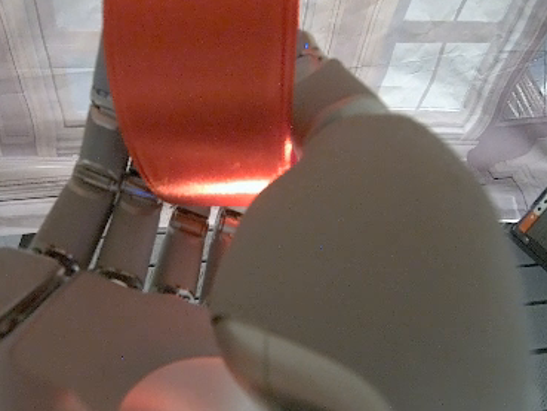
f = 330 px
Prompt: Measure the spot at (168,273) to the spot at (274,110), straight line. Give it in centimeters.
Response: ~6.6 centimeters

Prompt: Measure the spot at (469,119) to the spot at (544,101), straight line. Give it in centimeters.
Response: ~15.1 centimeters

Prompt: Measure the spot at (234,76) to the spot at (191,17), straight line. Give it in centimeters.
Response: ~1.6 centimeters

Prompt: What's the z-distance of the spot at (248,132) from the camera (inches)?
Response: It's 3.4 inches away.

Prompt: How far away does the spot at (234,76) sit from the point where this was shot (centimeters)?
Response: Somewhere near 8.1 centimeters.

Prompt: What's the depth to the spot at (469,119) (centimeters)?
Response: The depth is 75.2 centimeters.

